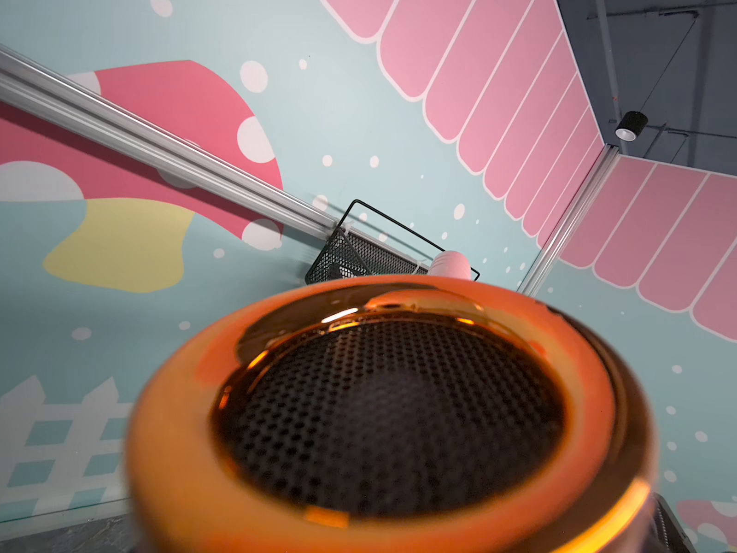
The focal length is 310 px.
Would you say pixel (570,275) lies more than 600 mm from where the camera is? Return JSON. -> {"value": true}
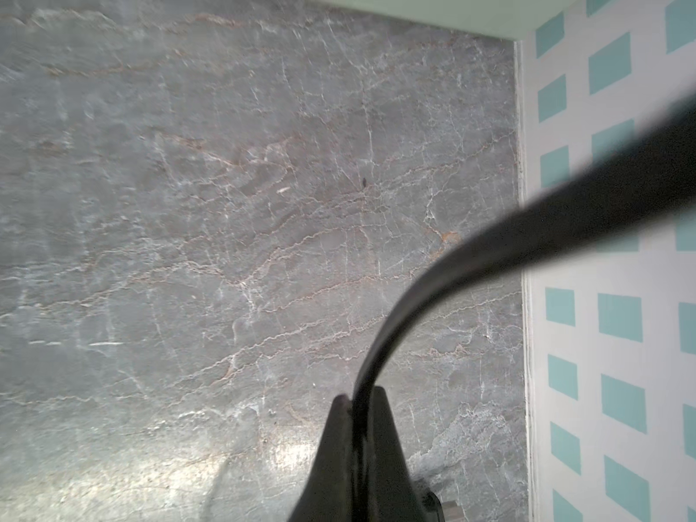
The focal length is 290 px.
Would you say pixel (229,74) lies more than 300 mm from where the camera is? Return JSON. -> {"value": false}
